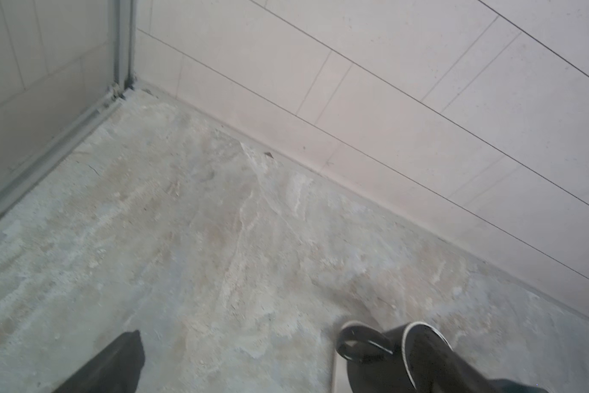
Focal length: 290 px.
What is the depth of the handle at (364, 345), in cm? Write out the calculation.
Real size ~ 6.2 cm
Edges: (336, 338), (393, 353)
Size in the image = sqrt((393 - 336)**2 + (353 - 338)**2) = 59 px
Depth = focal length * real size / size in the image = 290 * 6.2 / 59 = 30.5 cm
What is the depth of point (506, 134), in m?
0.46
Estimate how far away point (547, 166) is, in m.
0.47
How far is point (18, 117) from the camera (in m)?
0.35
